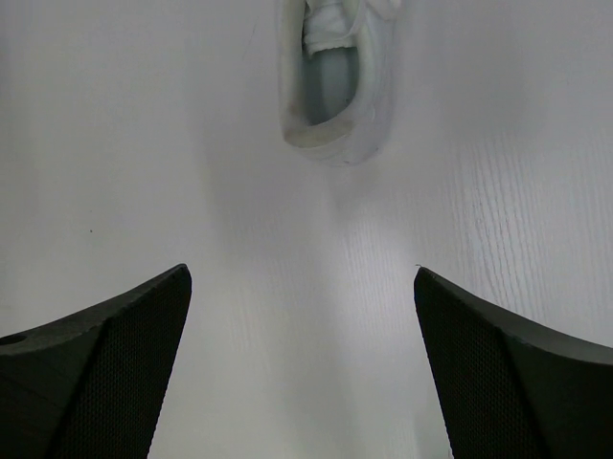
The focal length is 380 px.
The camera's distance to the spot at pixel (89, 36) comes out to 38.0 cm.
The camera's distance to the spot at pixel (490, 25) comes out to 28.8 cm.
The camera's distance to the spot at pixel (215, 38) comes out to 34.7 cm.
